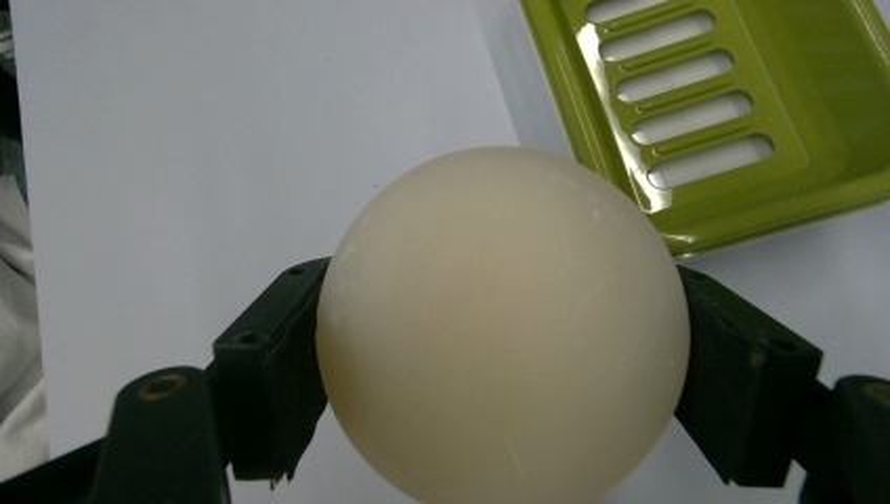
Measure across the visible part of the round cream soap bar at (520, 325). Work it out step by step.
Real size ~ 6.4 cm
Endpoints: (318, 325), (687, 325)
Size in the image = 687 - 318 = 369 px
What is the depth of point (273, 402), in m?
0.067
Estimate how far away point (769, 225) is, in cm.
12.3
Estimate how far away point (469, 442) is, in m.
0.073
